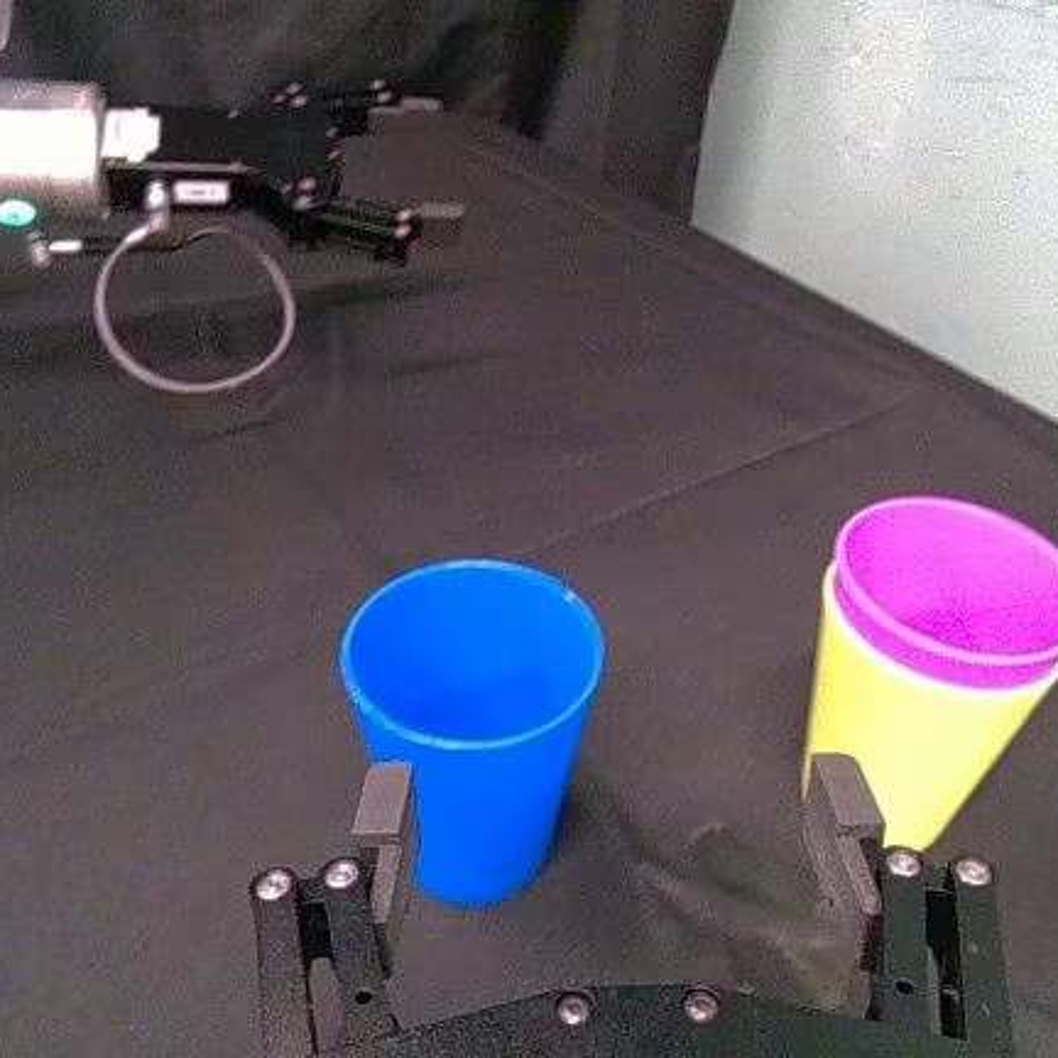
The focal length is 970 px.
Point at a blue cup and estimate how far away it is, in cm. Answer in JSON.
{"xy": [473, 660], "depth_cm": 27.9}
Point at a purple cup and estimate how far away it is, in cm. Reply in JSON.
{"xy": [951, 586], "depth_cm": 28.2}
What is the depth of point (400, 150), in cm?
79.8
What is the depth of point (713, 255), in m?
0.650
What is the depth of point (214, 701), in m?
0.324
